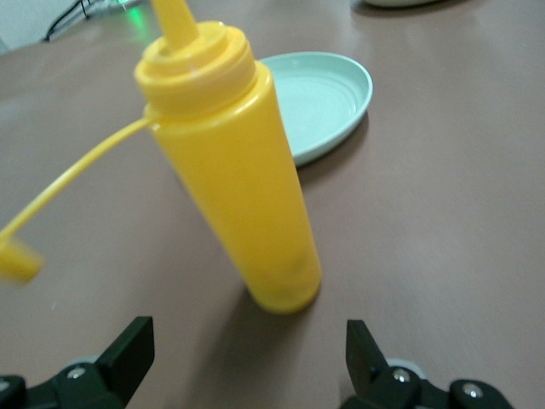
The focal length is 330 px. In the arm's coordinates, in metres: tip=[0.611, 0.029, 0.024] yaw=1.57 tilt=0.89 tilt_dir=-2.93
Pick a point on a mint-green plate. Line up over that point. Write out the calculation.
Mint-green plate: at (324, 89)
Going straight down, the gripper lands at: (268, 346)
Error right in the image ≈ 0.063 m
Error up in the image ≈ 0.257 m
Image right, in the arm's axes = (cos(yaw), sin(yaw)) = (cos(1.57), sin(1.57)) = (0.001, 1.000)
Image up, in the arm's axes = (-sin(yaw), cos(yaw)) = (-1.000, 0.001)
Move = error right × image right + error up × image up = 0.063 × (0.001, 1.000) + 0.257 × (-1.000, 0.001) = (-0.257, 0.063) m
Goal = tip + move = (0.611, 0.029) + (-0.257, 0.063) = (0.354, 0.092) m
Distance to move = √((-0.257)² + 0.063²) = 0.265 m
Lined up already (within 0.02 m)? 0.265 ≥ 0.02, so no
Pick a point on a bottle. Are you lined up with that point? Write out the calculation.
Bottle: at (213, 112)
Going straight down, the gripper lands at: (268, 346)
Error right in the image ≈ 0.020 m (as if seen from straight overhead; perspective puts the point's pixel left of the landing spot)
Error up in the image ≈ 0.023 m
Image right, in the arm's axes = (cos(yaw), sin(yaw)) = (cos(1.57), sin(1.57)) = (0.001, 1.000)
Image up, in the arm's axes = (-sin(yaw), cos(yaw)) = (-1.000, 0.001)
Move = error right × image right + error up × image up = 0.020 × (0.001, 1.000) + 0.023 × (-1.000, 0.001) = (-0.023, 0.020) m
Goal = tip + move = (0.611, 0.029) + (-0.023, 0.020) = (0.588, 0.049) m
Distance to move = √((-0.023)² + 0.020²) = 0.030 m
Lined up (within 0.02 m)? 0.030 ≥ 0.02, so no
